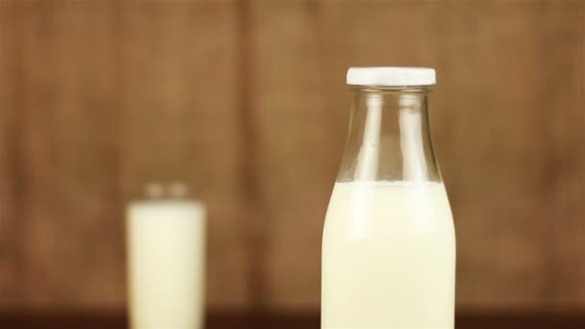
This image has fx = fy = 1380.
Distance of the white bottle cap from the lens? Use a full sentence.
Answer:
The white bottle cap is at a depth of 777 mm.
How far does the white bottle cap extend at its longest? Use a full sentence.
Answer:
The estimated length of the white bottle cap is 49 mm.
